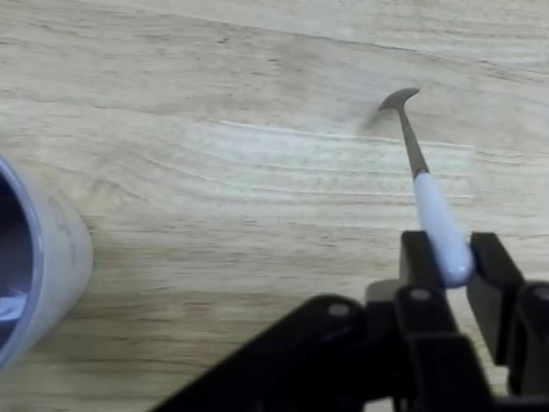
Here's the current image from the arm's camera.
Please determine whether the surface at x=52, y=82 is closer to the camera than the spoon at x=438, y=217. Reply YES or NO.
NO
Would you say the surface at x=277, y=271 sits under 210 mm away from the camera? Reply YES or NO.
NO
I'd like the distance from the camera to the surface at x=220, y=35. I need it in mm. A rough figure will do.
roughly 306 mm
What distance is there between the surface at x=242, y=161 and the spoon at x=438, y=217? I need it in mm. A rough figure will do.
roughly 147 mm
For this image, determine the depth of the surface at x=5, y=98. I need it in mm. A rough figure will do.
roughly 291 mm
What is the distance between the camera and the surface at x=354, y=176? I need it in mm. A rough figure will do.
roughly 310 mm
distance from camera to the surface at x=310, y=239? I need it in mm. A rough figure will do.
roughly 305 mm
Guess how far the surface at x=242, y=161 is from the lens. I need it in mm. A rough figure will do.
roughly 303 mm
